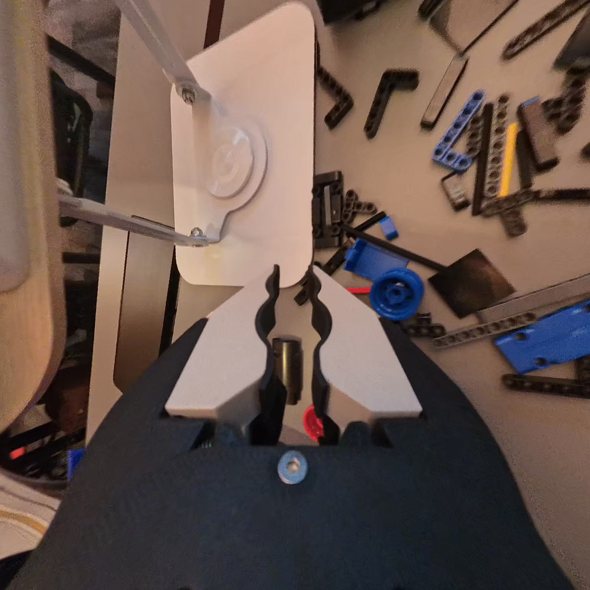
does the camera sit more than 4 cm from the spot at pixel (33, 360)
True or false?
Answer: True
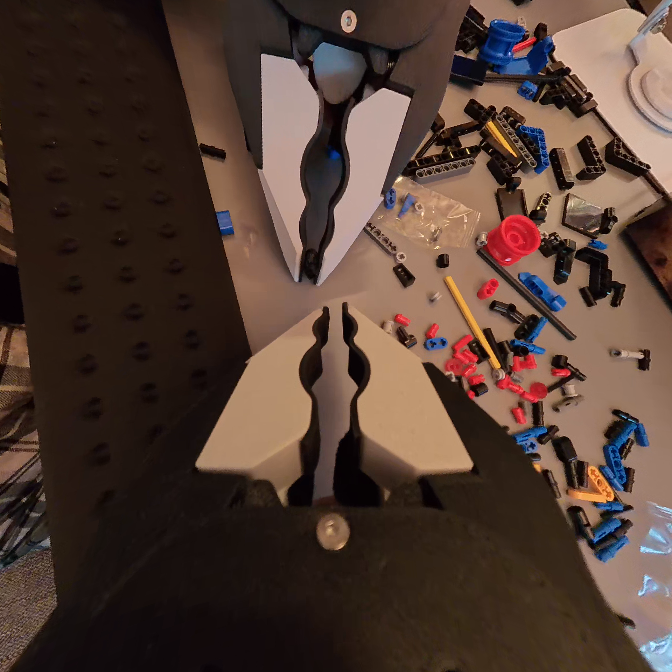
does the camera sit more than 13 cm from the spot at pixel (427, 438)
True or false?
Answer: False
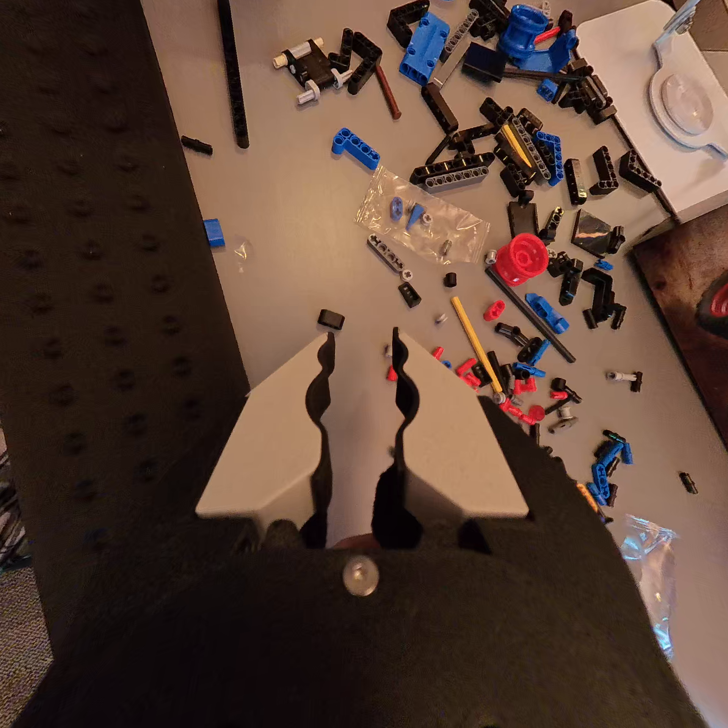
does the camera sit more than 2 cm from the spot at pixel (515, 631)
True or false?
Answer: True
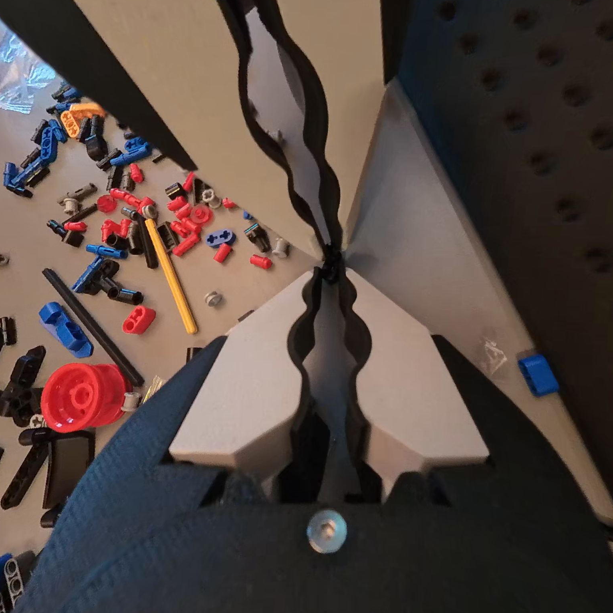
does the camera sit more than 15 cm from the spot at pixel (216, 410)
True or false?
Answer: False
